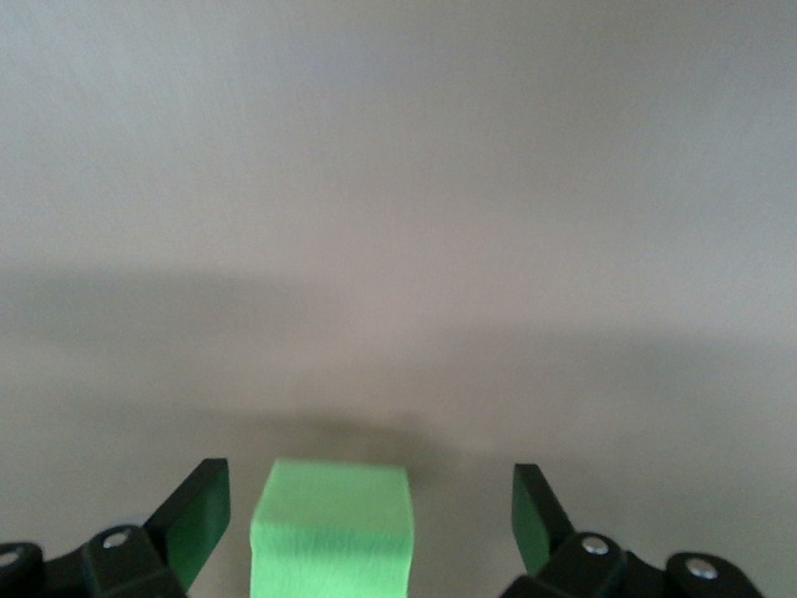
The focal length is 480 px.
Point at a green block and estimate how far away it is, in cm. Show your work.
Position in the image: (333, 525)
Opposite edges: (250, 528), (414, 528)
Size in pixels = 414 - 250 = 164 px
True size ~ 5.2 cm
Depth = focal length * true size / size in pixels = 480 * 5.2 / 164 = 15.2 cm
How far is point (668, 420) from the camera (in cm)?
22.9
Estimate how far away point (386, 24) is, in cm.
19.1
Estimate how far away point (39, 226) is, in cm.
20.2
